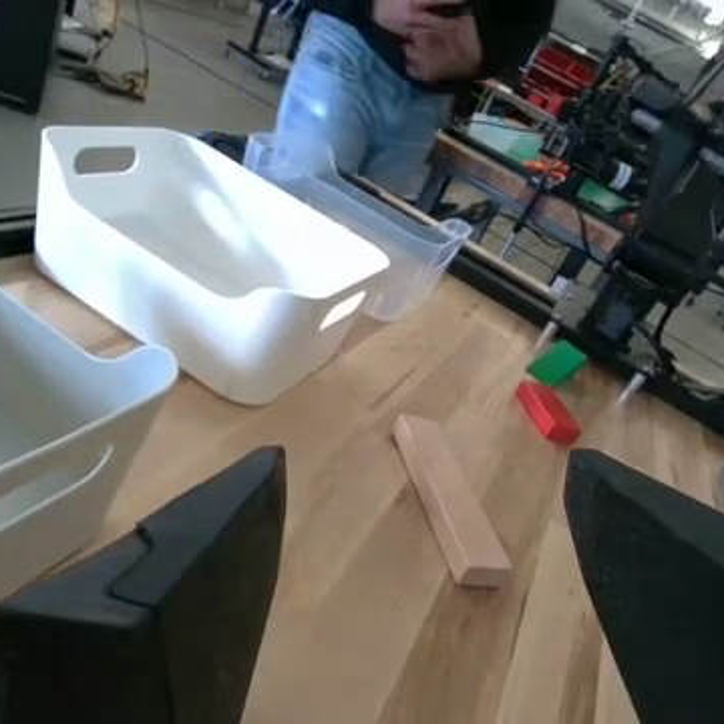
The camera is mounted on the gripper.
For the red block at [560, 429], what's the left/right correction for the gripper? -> 13.0 cm to the right
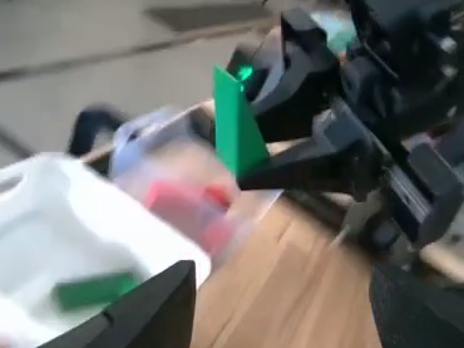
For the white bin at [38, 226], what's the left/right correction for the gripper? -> 23.0 cm to the left
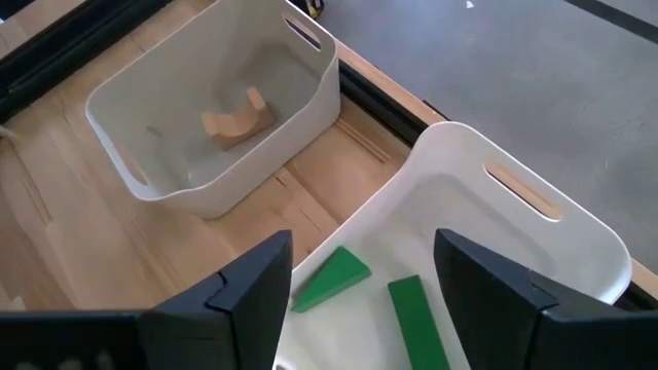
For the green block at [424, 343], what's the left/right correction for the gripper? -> 5.2 cm to the right
